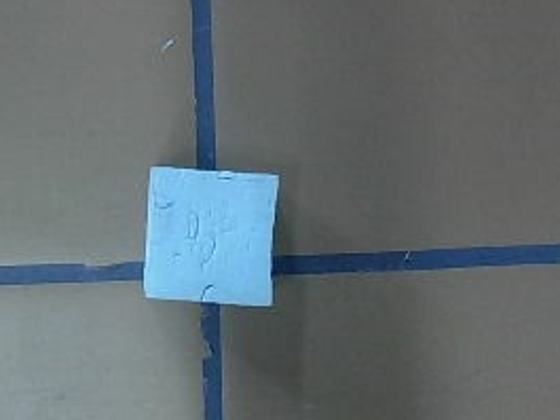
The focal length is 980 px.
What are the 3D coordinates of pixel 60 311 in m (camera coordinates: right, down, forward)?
(-0.113, 0.052, 0.494)

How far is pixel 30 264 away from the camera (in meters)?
0.49

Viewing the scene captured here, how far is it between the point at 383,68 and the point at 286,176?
0.07m

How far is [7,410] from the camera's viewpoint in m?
0.49

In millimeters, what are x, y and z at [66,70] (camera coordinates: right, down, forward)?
(-108, -71, 494)

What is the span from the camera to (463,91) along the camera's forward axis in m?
0.52

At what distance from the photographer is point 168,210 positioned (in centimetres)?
44.0

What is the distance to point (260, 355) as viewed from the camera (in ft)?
1.66

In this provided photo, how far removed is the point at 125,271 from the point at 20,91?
4.18 inches

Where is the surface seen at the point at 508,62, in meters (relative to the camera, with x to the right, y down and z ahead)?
(0.113, -0.074, 0.518)

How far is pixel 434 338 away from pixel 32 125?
23.3 cm

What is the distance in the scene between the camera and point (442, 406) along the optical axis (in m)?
0.52

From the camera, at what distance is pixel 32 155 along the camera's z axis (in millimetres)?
492

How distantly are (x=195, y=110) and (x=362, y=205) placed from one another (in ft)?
0.32

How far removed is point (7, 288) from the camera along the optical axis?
491 millimetres

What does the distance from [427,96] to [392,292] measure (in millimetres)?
101

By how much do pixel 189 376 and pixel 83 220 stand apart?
9.8 cm

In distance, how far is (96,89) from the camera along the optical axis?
49.6 centimetres
